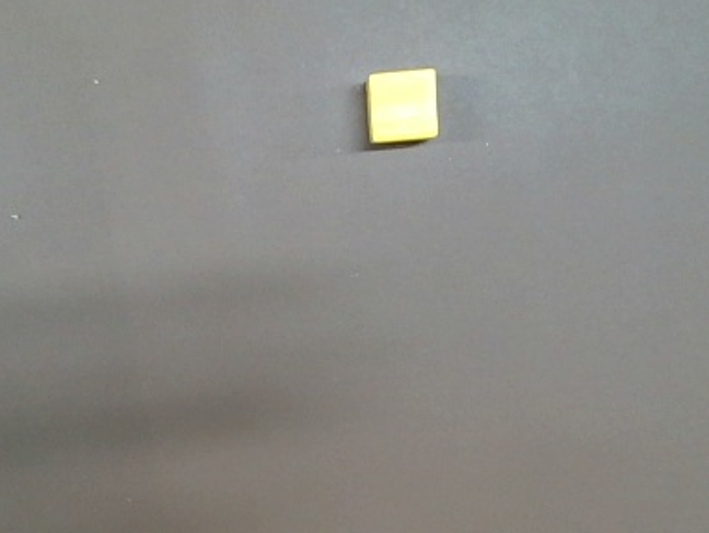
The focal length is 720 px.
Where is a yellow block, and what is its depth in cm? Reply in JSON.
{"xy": [401, 99], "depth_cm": 55.3}
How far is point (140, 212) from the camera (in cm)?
60.5
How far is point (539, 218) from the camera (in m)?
0.596
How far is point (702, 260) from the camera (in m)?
0.600
